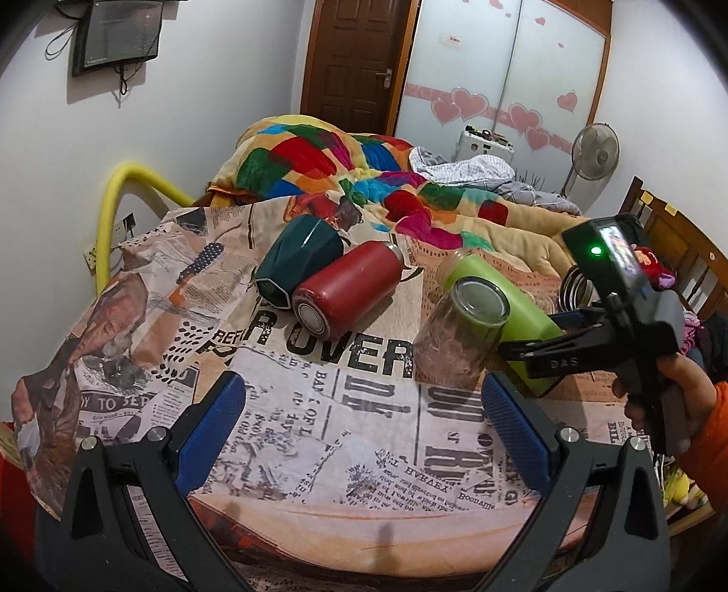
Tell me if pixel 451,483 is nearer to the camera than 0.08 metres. No
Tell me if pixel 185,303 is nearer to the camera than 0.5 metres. Yes
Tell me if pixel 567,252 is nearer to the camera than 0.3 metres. No
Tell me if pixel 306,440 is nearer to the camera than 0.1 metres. No
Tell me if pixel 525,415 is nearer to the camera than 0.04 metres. No
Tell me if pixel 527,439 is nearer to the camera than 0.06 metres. No
